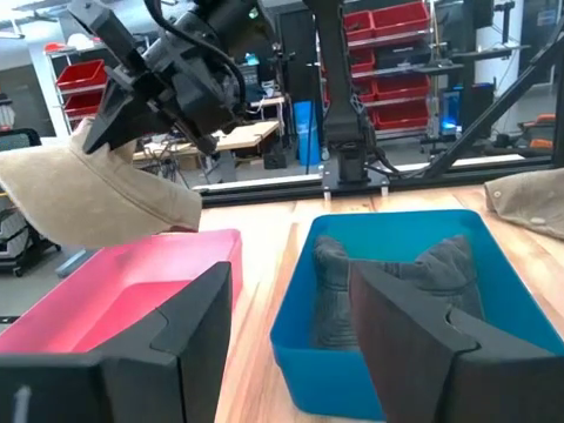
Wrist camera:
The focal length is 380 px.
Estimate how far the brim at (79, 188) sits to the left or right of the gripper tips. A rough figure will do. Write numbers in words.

Seven inches left.

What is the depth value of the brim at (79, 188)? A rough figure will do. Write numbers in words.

Fourteen inches.

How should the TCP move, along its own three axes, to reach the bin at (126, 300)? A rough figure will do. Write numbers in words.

Seven inches left; nine inches down; thirteen inches forward.

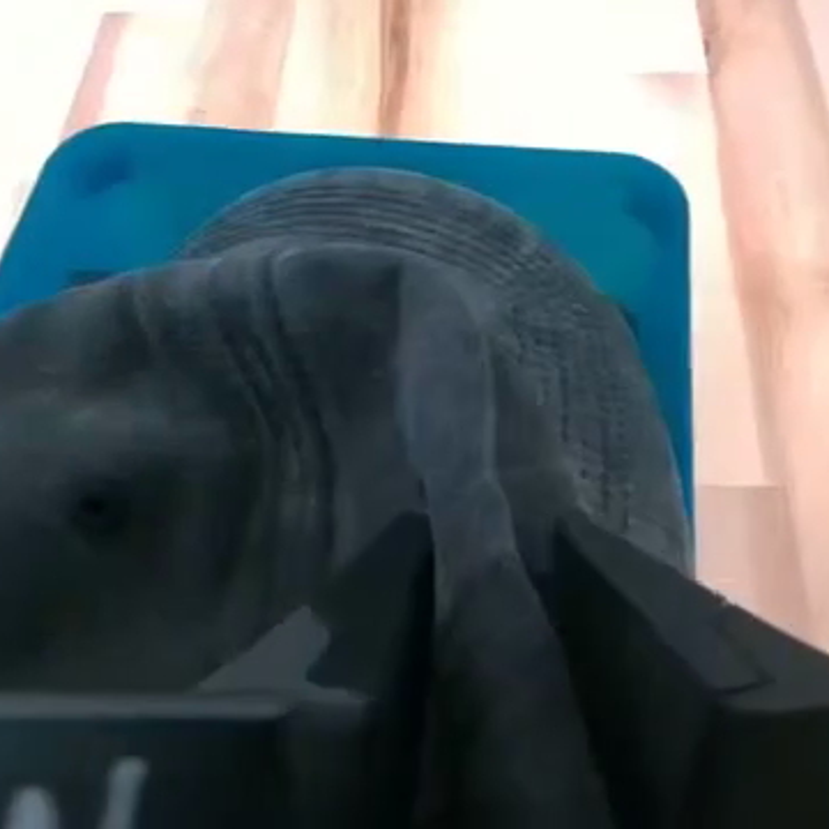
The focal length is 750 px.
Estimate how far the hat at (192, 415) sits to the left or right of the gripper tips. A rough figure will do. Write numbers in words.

Two inches left.

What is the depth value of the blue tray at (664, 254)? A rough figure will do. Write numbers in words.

Eight inches.

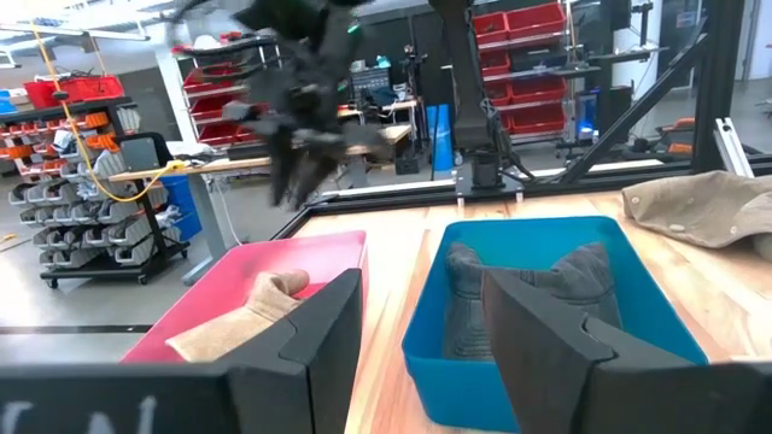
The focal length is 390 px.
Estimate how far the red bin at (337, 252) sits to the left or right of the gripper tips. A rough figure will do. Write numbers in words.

Three inches left.

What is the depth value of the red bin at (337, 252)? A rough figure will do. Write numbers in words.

Twenty inches.

